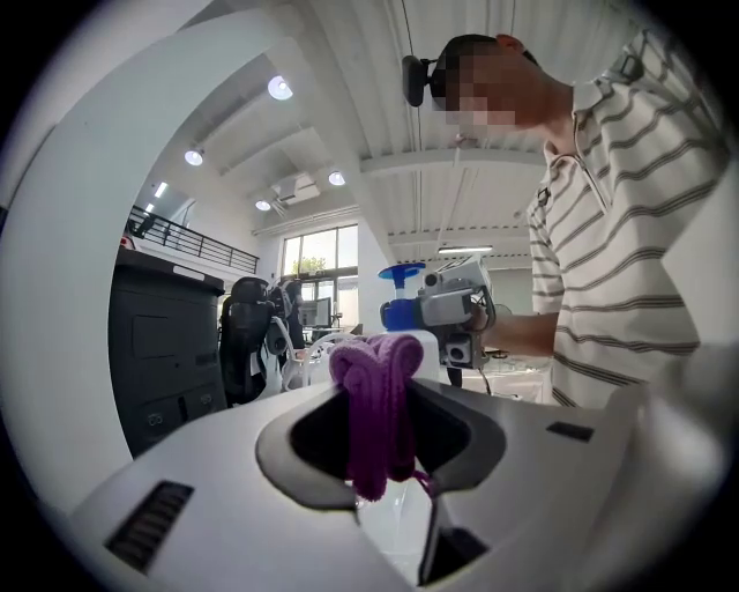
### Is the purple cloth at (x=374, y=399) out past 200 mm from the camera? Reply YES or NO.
NO

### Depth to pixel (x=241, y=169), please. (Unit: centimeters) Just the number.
383.8

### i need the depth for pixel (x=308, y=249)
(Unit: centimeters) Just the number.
605.2

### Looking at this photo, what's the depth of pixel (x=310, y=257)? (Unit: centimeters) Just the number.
601.3

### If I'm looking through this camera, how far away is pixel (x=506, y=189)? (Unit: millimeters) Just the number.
2000

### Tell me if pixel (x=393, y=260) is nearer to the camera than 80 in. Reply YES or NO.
NO

